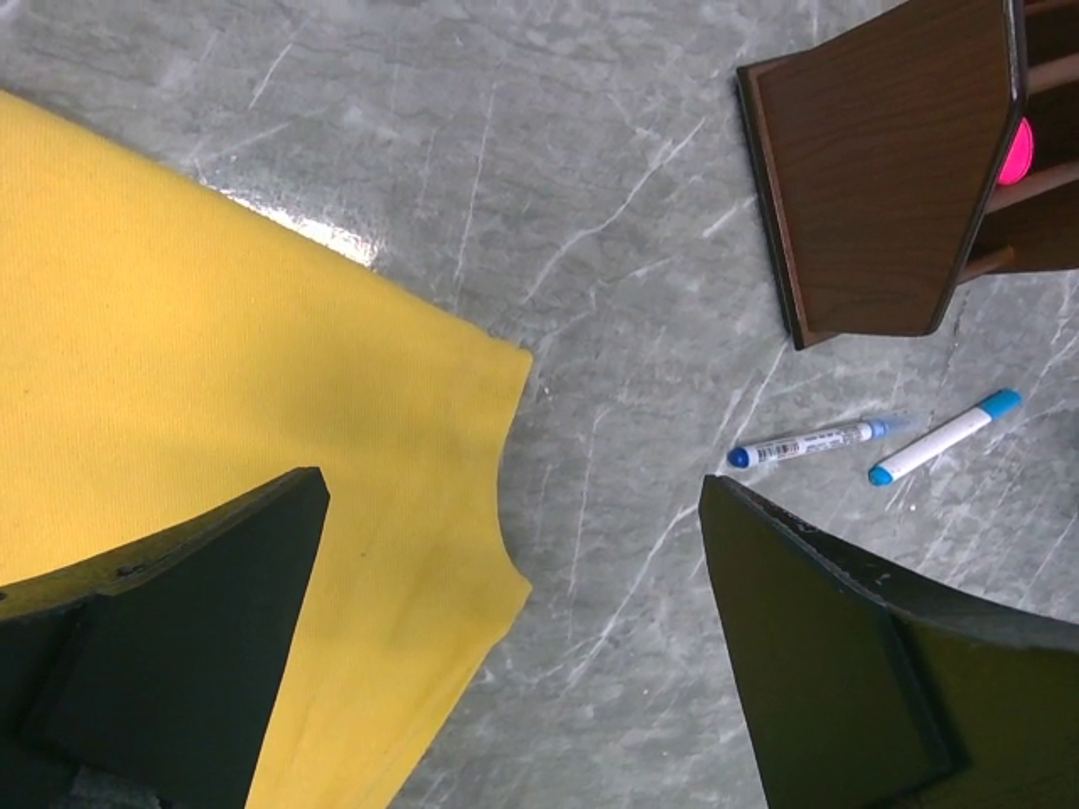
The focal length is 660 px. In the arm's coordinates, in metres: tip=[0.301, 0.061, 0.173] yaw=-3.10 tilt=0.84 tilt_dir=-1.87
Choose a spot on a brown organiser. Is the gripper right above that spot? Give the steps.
Brown organiser: pixel (882, 130)
Where the gripper would land: (415, 421)
Error right in the picture ≈ 0.180 m
Error up in the picture ≈ 0.121 m
Picture right, in the arm's axes = (cos(yaw), sin(yaw)) = (cos(-3.10), sin(-3.10)) = (-0.999, -0.042)
Picture up, in the arm's axes = (-sin(yaw), cos(yaw)) = (0.042, -0.999)
Move = error right × picture right + error up × picture up = 0.180 × (-0.999, -0.042) + 0.121 × (0.042, -0.999) = (-0.175, -0.128) m
Target = tip + move = (0.301, 0.061) + (-0.175, -0.128) = (0.126, -0.067) m
Distance to move = √((-0.175)² + (-0.128)²) = 0.217 m
Lined up (within 0.02 m)? 0.217 ≥ 0.02, so no
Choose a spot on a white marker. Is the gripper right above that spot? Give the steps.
White marker: pixel (1002, 403)
Where the gripper would land: (415, 421)
Error right in the picture ≈ 0.380 m
Error up in the picture ≈ -0.003 m
Picture right, in the arm's axes = (cos(yaw), sin(yaw)) = (cos(-3.10), sin(-3.10)) = (-0.999, -0.042)
Picture up, in the arm's axes = (-sin(yaw), cos(yaw)) = (0.042, -0.999)
Move = error right × picture right + error up × picture up = 0.380 × (-0.999, -0.042) + (-0.003) × (0.042, -0.999) = (-0.380, -0.013) m
Target = tip + move = (0.301, 0.061) + (-0.380, -0.013) = (-0.079, 0.048) m
Distance to move = √((-0.380)² + (-0.013)²) = 0.380 m
Lined up (within 0.02 m)? 0.380 ≥ 0.02, so no
